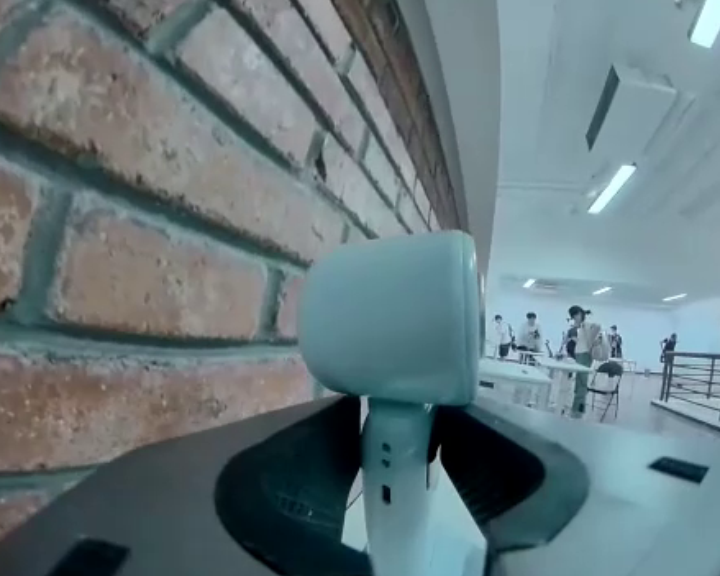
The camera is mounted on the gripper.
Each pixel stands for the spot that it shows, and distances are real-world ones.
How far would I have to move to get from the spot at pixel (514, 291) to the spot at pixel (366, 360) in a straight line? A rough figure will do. 5300 mm
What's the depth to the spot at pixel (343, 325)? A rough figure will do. 80 mm
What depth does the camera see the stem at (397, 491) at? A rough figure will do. 79 mm
